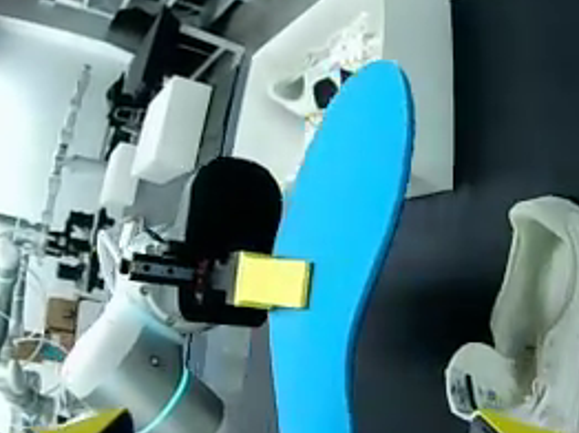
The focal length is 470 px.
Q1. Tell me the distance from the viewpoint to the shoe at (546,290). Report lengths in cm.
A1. 38.0 cm.

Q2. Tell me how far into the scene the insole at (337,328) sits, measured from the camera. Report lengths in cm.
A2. 18.6 cm.

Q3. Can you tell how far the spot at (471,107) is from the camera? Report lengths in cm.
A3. 55.3 cm.

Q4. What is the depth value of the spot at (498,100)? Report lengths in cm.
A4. 51.7 cm.

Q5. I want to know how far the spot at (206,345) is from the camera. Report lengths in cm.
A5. 114.2 cm.

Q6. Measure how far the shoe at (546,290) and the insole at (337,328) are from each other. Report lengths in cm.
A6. 29.4 cm.

